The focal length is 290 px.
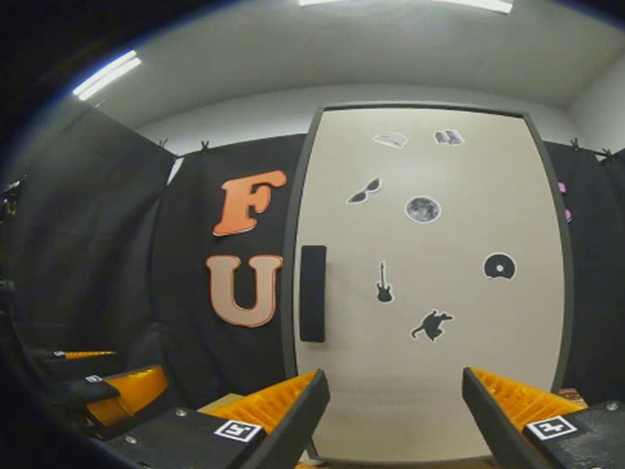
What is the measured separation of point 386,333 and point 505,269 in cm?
18.9

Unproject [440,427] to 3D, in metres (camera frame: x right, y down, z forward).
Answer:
(0.151, 0.293, 0.252)

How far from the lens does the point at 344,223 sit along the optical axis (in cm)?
39.1

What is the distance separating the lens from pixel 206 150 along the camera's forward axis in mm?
1210

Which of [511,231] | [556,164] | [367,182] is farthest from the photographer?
[556,164]

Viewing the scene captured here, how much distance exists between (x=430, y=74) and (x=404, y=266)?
2067mm

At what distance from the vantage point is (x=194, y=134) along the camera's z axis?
189.0cm

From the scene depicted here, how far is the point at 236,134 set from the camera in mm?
1828

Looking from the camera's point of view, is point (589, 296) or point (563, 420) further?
point (589, 296)

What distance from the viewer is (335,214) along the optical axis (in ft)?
1.31

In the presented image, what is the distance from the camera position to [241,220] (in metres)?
1.04

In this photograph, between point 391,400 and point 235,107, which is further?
point 235,107

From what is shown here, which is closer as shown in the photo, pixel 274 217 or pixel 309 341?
pixel 309 341

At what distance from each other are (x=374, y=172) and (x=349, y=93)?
180.6 cm

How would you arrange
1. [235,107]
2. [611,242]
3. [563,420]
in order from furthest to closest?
[235,107] → [611,242] → [563,420]

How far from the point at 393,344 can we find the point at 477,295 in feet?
0.43

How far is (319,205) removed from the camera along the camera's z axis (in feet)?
1.35

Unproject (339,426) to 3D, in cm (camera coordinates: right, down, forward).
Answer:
(1.6, 29.9, 29.6)

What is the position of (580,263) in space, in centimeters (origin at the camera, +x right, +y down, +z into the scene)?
(101.6, 9.6, 68.5)

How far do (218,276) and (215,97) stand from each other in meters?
1.86

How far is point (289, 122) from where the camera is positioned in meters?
1.79

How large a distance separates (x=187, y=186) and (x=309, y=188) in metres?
0.95

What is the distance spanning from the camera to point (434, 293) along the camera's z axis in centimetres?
31.8
